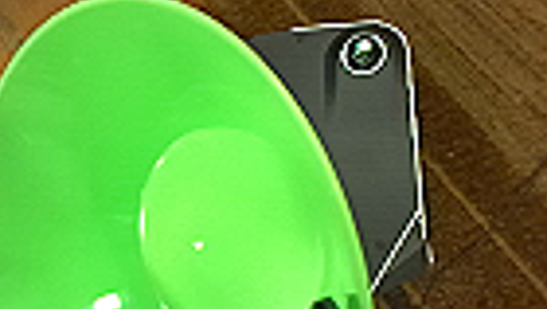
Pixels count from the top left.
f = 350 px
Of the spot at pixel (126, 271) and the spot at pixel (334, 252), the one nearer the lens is the spot at pixel (334, 252).
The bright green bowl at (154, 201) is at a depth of 7.1in.
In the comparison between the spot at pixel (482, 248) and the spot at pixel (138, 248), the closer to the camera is the spot at pixel (138, 248).
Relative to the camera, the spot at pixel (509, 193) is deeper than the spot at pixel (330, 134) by 7.4in.
